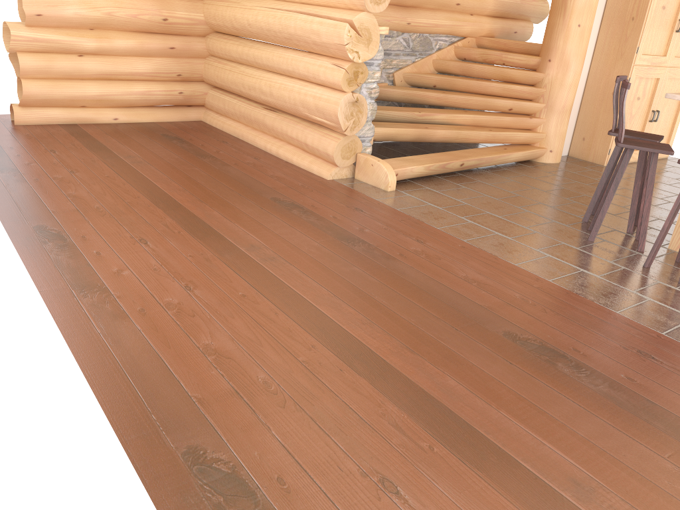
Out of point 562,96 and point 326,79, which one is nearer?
point 326,79

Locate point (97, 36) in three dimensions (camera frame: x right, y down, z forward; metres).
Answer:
(-2.92, -2.63, 7.08)

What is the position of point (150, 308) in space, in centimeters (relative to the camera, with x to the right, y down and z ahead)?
(-106, 30, 328)

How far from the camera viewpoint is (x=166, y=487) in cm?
211

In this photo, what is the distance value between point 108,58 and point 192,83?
1.15 metres

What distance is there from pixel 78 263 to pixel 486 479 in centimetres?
276

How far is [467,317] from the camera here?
355 centimetres

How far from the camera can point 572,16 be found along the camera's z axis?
719cm

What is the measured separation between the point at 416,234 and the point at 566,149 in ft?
15.1

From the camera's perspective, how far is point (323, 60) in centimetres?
595

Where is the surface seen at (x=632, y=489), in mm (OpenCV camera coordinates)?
(1161, 929, 2337)

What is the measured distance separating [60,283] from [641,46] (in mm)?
7318

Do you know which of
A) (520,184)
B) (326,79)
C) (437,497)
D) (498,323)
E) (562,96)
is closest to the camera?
(437,497)

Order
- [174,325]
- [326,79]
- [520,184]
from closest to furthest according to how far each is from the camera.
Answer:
1. [174,325]
2. [326,79]
3. [520,184]

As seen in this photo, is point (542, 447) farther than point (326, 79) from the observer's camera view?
No

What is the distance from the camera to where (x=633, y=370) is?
3173 mm

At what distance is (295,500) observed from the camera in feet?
6.95

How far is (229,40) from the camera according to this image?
743 cm

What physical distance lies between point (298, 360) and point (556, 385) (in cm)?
130

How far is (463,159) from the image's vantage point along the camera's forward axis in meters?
6.64

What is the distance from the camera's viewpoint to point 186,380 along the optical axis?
2.71 m

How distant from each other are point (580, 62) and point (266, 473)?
699cm
